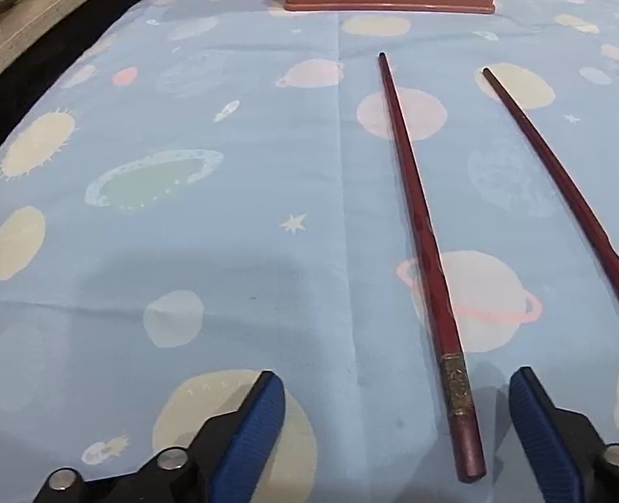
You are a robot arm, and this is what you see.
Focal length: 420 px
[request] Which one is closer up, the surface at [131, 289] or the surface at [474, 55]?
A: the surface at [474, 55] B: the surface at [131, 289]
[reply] B
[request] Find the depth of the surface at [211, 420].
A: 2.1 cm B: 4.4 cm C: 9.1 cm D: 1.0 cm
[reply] C
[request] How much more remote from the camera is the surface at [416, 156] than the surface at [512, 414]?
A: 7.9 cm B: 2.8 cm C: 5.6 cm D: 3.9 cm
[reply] A
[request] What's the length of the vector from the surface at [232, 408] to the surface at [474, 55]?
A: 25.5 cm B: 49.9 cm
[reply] A
